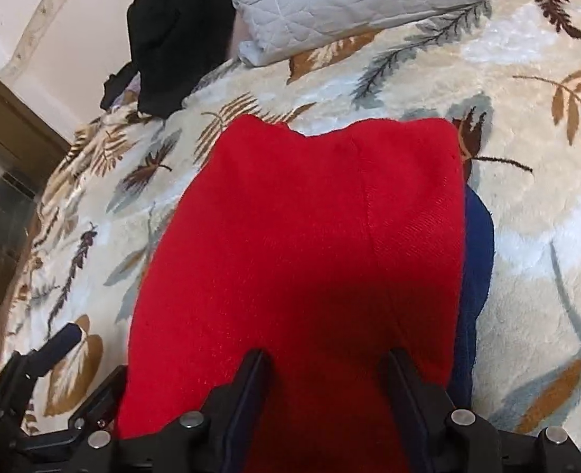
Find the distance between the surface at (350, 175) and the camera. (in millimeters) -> 157 mm.
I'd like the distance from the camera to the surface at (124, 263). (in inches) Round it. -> 13 in.
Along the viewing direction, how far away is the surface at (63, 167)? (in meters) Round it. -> 0.74 m.
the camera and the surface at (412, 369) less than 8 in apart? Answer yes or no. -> Yes.
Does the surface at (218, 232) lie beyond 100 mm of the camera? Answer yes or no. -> Yes.
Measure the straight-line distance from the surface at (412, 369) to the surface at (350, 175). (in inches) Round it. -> 4 in.
